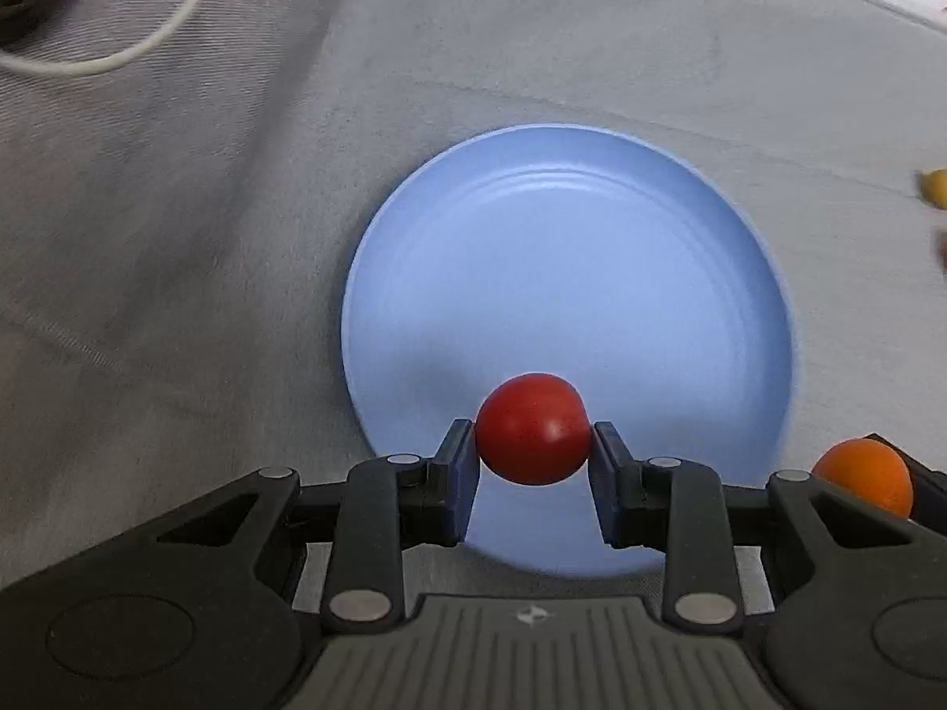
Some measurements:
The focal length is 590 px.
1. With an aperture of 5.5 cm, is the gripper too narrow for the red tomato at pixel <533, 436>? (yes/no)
no
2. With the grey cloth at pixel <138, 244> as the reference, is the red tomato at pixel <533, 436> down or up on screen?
down
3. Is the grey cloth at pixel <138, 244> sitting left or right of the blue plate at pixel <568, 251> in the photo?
left
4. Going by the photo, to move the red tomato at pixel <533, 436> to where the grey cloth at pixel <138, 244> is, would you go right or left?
left
